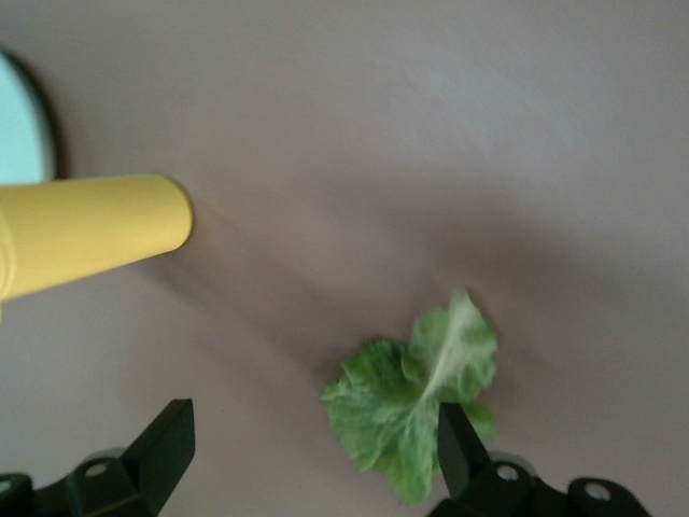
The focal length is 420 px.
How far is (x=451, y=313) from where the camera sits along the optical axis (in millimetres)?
256

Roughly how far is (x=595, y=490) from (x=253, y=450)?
1.092 ft

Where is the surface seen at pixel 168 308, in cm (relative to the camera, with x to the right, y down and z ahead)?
(-15.8, 4.3, 36.7)

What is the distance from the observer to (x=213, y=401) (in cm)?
37.4

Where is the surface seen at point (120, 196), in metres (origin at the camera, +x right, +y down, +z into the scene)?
(-0.153, -0.043, 0.279)

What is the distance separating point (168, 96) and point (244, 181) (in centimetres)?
9.1

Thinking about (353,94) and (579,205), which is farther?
(353,94)

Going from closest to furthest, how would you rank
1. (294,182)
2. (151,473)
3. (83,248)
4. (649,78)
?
(151,473) → (649,78) → (83,248) → (294,182)

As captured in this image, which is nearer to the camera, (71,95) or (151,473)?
(151,473)

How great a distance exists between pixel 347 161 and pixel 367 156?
1.5 cm

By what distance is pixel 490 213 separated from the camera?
26.3cm

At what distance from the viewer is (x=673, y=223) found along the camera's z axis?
9.15 inches

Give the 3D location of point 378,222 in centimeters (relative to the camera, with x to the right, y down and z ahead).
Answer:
(2.2, -2.6, 28.8)

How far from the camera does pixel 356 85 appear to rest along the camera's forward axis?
27.3 cm

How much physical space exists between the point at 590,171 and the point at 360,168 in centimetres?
14.0

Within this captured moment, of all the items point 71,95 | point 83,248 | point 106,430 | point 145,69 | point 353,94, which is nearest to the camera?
point 83,248

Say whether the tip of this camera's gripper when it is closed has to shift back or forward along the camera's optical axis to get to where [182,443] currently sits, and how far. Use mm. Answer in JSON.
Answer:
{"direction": "back", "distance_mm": 23}

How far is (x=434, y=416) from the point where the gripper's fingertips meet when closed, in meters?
0.151

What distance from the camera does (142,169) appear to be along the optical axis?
34.4cm

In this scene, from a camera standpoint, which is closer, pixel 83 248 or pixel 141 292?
pixel 83 248

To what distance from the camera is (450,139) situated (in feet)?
0.857

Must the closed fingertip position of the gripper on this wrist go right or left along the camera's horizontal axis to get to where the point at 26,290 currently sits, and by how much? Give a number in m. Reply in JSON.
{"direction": "left", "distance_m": 0.164}

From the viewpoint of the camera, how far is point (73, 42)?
1.111 feet

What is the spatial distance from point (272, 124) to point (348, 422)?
0.231 metres

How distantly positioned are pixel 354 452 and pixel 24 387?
39.3 centimetres

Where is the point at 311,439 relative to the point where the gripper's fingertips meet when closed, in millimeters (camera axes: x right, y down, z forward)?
(-19, 91, 185)

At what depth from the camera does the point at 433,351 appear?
0.280m
